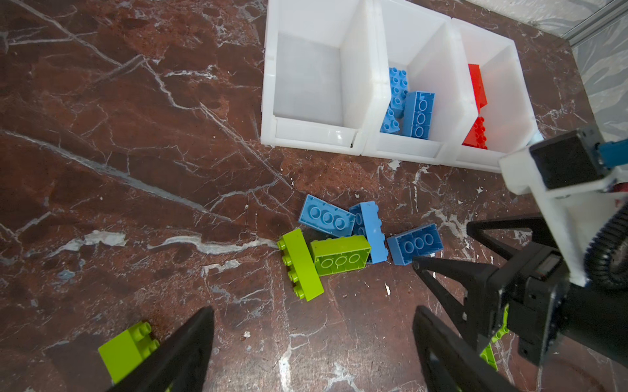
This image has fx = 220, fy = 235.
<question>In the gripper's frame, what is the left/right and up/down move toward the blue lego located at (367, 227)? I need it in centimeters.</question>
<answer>6.3 centimeters to the right, 5.3 centimeters down</answer>
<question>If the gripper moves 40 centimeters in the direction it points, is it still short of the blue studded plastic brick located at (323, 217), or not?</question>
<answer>no</answer>
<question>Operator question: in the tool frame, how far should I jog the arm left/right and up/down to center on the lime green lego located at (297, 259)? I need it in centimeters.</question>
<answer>1.3 centimeters to the left, 6.2 centimeters down</answer>
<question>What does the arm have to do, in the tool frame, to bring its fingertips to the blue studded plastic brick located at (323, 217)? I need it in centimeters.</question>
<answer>1.6 centimeters to the right, 4.8 centimeters down, 15.5 centimeters forward</answer>
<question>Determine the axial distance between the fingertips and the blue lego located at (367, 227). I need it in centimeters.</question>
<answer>14.2 centimeters</answer>
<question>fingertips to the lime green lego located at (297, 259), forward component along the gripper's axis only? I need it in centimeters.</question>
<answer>10.6 centimeters</answer>
